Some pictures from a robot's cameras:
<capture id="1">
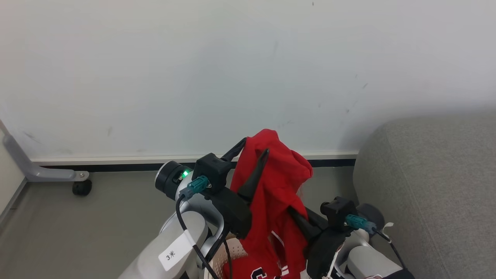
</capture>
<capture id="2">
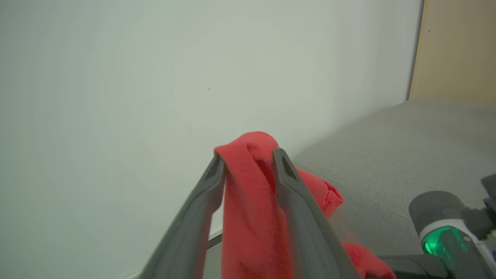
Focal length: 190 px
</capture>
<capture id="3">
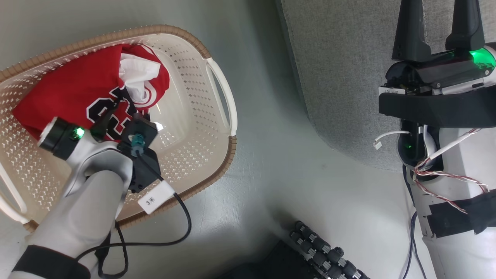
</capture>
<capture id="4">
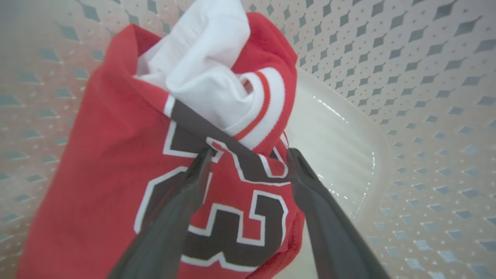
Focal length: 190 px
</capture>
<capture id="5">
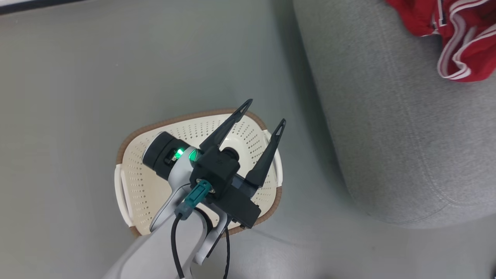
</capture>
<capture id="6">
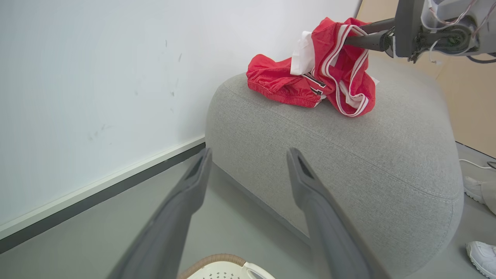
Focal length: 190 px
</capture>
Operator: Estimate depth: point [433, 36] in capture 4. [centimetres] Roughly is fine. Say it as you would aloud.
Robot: nine centimetres
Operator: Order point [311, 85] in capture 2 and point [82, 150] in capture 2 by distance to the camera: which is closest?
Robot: point [82, 150] in capture 2
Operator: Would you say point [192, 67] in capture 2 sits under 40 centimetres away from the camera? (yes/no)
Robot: no
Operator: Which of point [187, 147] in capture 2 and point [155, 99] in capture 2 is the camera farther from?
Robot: point [187, 147] in capture 2
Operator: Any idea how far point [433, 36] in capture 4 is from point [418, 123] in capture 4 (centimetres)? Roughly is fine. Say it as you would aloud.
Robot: six centimetres
